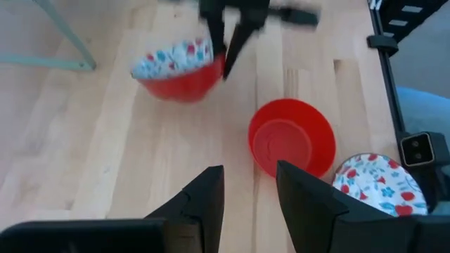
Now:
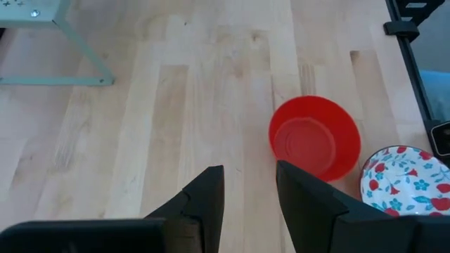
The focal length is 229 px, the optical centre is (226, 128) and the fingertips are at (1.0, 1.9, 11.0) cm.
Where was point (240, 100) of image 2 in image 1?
[224, 98]
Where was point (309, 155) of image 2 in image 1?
[286, 156]
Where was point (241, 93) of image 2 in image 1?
[225, 91]
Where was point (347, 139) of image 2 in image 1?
[323, 143]
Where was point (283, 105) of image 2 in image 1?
[265, 106]
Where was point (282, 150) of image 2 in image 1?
[262, 150]
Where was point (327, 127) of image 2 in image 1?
[305, 130]
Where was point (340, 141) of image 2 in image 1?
[317, 145]
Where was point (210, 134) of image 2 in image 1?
[190, 130]
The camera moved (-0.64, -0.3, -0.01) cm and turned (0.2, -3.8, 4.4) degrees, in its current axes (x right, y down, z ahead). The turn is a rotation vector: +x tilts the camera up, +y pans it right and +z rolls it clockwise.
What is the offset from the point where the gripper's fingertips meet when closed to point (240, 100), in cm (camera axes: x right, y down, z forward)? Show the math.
Match in image 1: (224, 98)
Lens distortion: small
Corrected for the turn = (224, 98) rotated by (-0.2, 3.8, -4.4) degrees = (237, 98)
Parallax in x = 237 - 240 = -3 px, too small to triangulate
Depth ≈ 36.1 cm
Right of the camera = (x - centre x) · depth / focal length = (240 - 226) · 36.1 / 229 = 2.2 cm
Down from the camera = (y - centre y) · depth / focal length = (100 - 128) · 36.1 / 229 = -4.4 cm
Offset = (right, down, depth) - fingertips = (2.2, -4.4, 36.1) - (1.0, 1.9, 11.0) = (1.2, -6.3, 25.1) cm
Is that point where the fingertips would close? no
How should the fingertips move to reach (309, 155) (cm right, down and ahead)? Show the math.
Match in image 1: (286, 156)
Lens distortion: small
Corrected for the turn = (286, 156) rotated by (-0.2, 3.8, -4.4) degrees = (305, 152)
Parallax in x = 305 - 309 = -4 px, too small to triangulate
Depth ≈ 32.7 cm
Right of the camera = (x - centre x) · depth / focal length = (309 - 226) · 32.7 / 229 = 11.9 cm
Down from the camera = (y - centre y) · depth / focal length = (155 - 128) · 32.7 / 229 = 3.9 cm
Offset = (right, down, depth) - fingertips = (11.9, 3.9, 32.7) - (1.0, 1.9, 11.0) = (10.9, 2.0, 21.7) cm
Is that point where the fingertips would close? no
